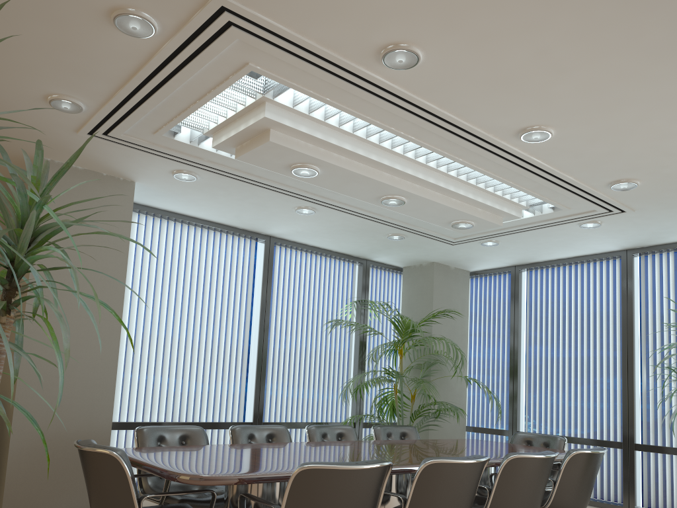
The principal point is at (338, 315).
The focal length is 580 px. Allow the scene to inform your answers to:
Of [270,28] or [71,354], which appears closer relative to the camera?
[270,28]

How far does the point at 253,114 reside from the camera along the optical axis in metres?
3.87

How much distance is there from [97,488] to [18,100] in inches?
104

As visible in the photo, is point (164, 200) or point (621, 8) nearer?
point (621, 8)

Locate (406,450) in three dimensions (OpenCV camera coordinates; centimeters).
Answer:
(56, 111, 481)

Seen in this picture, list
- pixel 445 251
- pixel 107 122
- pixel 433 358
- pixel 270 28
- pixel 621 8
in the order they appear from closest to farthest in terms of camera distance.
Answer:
1. pixel 621 8
2. pixel 270 28
3. pixel 107 122
4. pixel 445 251
5. pixel 433 358

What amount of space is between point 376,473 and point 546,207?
3.71m

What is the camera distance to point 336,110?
3.90 meters

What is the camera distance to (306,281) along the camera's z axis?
7604mm

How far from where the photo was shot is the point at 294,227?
6740 mm

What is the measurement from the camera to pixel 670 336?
659 centimetres

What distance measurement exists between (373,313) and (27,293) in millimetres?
4754

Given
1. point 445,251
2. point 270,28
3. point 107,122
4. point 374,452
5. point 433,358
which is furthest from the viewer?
point 433,358

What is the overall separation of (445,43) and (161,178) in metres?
3.13

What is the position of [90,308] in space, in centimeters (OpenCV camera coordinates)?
(-217, -7, 511)

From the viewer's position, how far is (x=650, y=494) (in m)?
6.56

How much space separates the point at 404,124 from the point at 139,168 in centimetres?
245

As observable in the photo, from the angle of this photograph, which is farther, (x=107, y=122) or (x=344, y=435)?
(x=344, y=435)

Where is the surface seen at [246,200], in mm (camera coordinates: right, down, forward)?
(-915, -1151, 5825)

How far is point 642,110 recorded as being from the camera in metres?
3.62

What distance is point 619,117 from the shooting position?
372cm

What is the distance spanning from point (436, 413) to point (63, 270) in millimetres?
4636

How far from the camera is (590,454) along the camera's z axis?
4592 mm
